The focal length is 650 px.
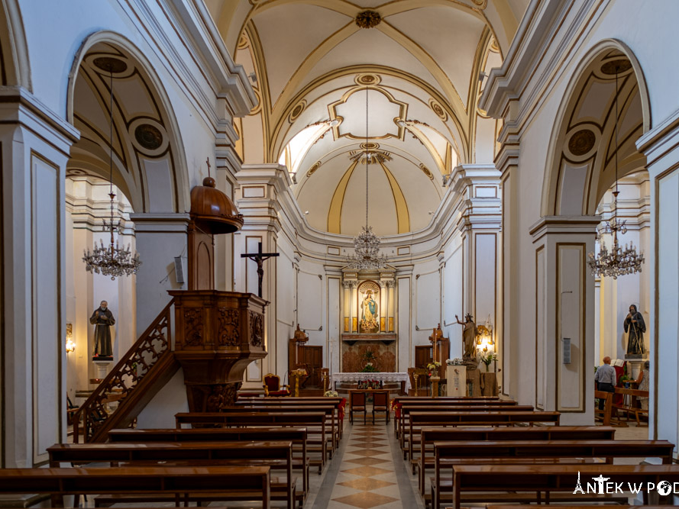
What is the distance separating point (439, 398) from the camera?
33.7ft

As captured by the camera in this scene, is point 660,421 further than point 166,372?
No

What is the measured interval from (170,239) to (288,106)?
25.3 ft

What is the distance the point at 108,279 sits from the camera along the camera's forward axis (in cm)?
1601

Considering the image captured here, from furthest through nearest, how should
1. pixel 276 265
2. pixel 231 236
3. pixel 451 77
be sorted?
pixel 276 265 > pixel 451 77 > pixel 231 236

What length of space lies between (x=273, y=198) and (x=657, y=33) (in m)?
11.9

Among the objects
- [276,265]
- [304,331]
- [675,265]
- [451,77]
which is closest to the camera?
[675,265]

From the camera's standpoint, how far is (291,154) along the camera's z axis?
801 inches

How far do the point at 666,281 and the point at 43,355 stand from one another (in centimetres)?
495

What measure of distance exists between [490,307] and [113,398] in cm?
968

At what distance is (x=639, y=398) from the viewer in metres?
14.1

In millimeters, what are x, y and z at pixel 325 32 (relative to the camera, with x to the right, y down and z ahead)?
(-305, -4947, 14453)

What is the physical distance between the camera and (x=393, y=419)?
14614 mm

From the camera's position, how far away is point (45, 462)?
15.9 feet

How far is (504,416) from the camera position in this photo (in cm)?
747

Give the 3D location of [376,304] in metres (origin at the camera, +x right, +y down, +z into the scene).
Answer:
(1.44, 1.94, 24.93)

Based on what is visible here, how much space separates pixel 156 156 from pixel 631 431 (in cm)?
919

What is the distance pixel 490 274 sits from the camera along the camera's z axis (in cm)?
1573

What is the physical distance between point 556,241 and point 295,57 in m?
8.43

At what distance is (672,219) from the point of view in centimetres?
513

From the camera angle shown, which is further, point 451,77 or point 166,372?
point 451,77

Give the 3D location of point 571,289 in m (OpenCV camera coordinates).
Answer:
(3.16, 0.48, 8.79)
